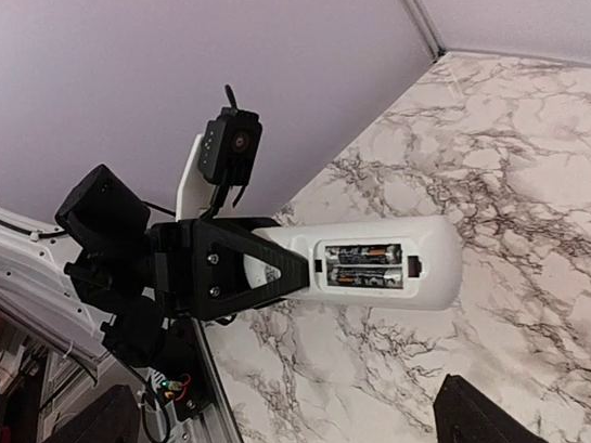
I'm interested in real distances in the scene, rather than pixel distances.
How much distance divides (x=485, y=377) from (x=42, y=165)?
2.256 feet

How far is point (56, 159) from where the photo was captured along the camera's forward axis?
0.539 m

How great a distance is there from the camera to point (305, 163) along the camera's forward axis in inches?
28.92

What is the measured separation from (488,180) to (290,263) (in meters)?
0.334

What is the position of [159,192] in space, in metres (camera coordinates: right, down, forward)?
(-0.242, -0.052, 0.637)

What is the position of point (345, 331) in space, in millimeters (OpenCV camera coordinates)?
(57, 126, 412)

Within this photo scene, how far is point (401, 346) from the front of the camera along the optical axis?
1.173 feet

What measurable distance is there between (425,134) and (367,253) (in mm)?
440

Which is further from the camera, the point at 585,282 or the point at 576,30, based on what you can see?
the point at 576,30

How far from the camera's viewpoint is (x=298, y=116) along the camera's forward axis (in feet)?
2.275

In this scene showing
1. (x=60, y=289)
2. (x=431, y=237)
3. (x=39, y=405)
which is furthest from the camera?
(x=39, y=405)

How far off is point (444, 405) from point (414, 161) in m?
0.481

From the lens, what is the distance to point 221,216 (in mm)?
278

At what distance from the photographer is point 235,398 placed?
0.436 m

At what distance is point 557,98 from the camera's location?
0.423 meters

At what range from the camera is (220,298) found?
22.9 cm

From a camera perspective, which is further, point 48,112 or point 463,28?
point 463,28

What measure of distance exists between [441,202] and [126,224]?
1.196 ft

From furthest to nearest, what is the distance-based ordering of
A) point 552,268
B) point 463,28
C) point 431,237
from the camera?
point 463,28 > point 552,268 > point 431,237

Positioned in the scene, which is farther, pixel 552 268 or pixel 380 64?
pixel 380 64

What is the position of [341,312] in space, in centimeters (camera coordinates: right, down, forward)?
(5.5, 10.8, 43.5)

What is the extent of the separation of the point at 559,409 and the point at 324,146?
61.8cm

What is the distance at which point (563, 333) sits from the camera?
26.1 centimetres
